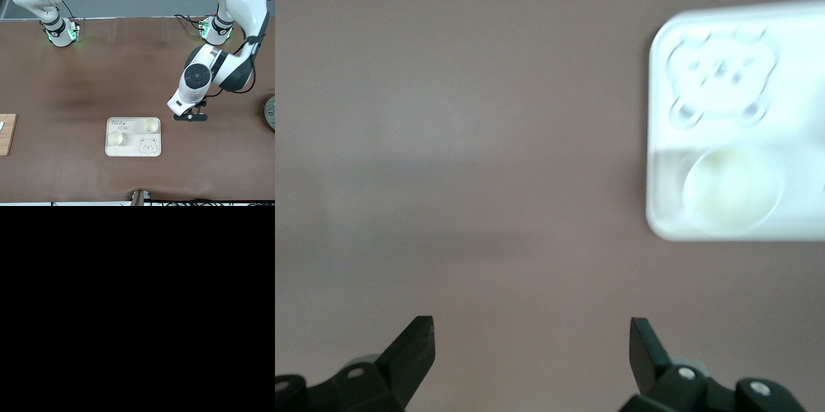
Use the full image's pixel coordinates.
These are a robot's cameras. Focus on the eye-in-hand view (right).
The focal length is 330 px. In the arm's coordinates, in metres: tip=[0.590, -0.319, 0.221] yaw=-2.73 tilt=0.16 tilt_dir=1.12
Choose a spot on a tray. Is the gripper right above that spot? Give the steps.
Tray: pixel (663, 172)
Where the gripper would land: (568, 225)
Error right in the image ≈ 0.102 m
Error up in the image ≈ 0.062 m
Image right, in the arm's axes = (cos(yaw), sin(yaw)) = (cos(-2.73), sin(-2.73)) = (-0.916, -0.400)
Image up, in the arm's axes = (-sin(yaw), cos(yaw)) = (0.400, -0.916)
Move = error right × image right + error up × image up = 0.102 × (-0.916, -0.400) + 0.062 × (0.400, -0.916) = (-0.069, -0.098) m
Goal = tip + move = (0.590, -0.319) + (-0.069, -0.098) = (0.521, -0.417) m
Length of the move = √((-0.069)² + (-0.098)²) = 0.120 m
Lined up (within 0.02 m)? 0.120 ≥ 0.02, so no
